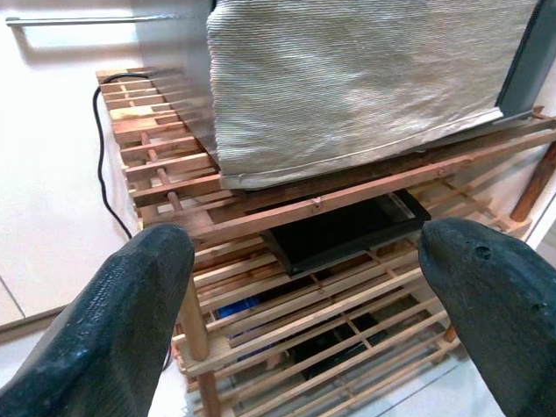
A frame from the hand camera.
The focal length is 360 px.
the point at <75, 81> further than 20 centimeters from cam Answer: yes
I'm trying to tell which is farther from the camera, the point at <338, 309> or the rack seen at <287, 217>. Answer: the point at <338, 309>
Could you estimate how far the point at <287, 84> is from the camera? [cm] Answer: about 24.9 centimeters
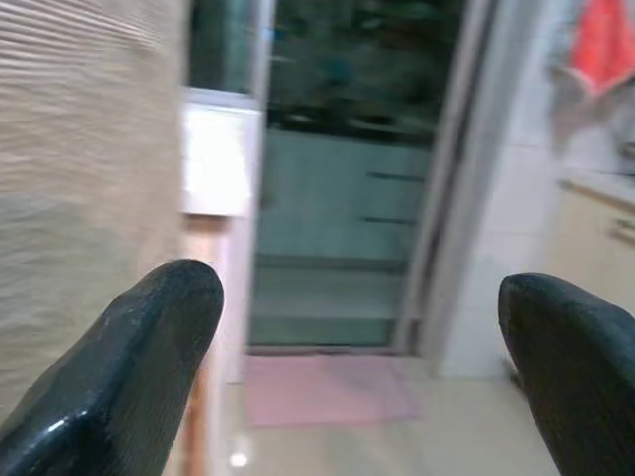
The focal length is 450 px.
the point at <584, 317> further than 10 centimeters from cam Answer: no
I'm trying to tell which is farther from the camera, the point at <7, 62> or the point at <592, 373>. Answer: the point at <7, 62>
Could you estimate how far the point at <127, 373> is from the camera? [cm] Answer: about 6.1 centimeters
